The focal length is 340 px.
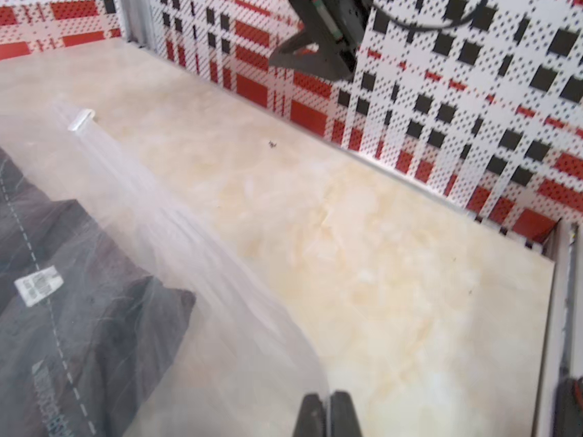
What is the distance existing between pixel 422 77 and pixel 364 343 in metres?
0.308

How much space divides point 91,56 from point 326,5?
0.457 metres

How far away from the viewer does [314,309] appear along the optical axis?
0.269 m

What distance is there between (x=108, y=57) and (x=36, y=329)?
45.2cm

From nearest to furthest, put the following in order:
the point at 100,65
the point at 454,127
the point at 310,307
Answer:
the point at 310,307
the point at 454,127
the point at 100,65

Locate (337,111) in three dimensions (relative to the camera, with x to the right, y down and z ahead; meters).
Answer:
(0.069, -0.146, 0.497)

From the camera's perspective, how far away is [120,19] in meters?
0.636

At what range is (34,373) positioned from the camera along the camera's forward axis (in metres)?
0.191

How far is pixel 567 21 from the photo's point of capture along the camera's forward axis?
11.75 inches

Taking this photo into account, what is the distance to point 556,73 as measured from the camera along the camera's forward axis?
0.321 m

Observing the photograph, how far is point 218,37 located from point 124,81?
0.543 feet

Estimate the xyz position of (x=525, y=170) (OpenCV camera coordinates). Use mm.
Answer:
(277, -53, 381)

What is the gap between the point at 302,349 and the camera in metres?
0.242

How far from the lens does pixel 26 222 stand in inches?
10.46

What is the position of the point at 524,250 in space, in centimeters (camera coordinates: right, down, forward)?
(24.4, 3.1, 33.8)

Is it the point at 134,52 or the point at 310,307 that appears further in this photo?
the point at 134,52

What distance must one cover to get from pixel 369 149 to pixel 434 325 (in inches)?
11.20

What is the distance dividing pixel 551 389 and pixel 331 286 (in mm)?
177

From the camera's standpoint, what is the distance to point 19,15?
0.539 metres

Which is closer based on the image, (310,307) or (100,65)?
(310,307)

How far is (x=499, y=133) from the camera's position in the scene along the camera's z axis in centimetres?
38.0

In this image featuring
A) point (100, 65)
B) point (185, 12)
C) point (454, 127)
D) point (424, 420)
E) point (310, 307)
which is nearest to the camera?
point (424, 420)

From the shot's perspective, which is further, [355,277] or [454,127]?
[454,127]
